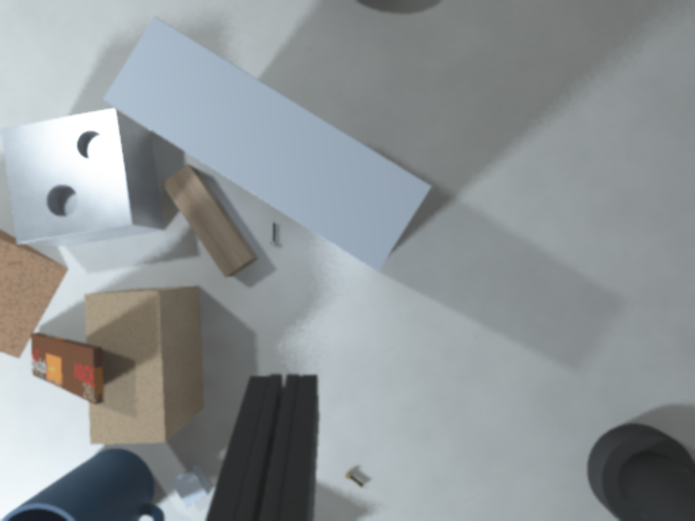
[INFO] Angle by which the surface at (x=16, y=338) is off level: 20 deg
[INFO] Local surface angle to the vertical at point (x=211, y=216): 90 deg
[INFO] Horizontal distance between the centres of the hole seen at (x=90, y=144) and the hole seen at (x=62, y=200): 0.055 metres
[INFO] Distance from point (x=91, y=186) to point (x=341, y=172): 0.244 metres
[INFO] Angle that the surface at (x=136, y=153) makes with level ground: 90 deg
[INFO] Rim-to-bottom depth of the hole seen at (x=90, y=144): 0.010 metres
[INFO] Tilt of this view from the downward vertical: 3 deg
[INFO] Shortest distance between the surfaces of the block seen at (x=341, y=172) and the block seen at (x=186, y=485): 0.256 metres
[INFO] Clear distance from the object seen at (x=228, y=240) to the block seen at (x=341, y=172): 0.008 metres
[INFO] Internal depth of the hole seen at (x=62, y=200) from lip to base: 0.014 metres
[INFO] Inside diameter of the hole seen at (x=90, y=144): 0.027 metres
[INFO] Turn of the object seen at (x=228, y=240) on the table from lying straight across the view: 55 deg
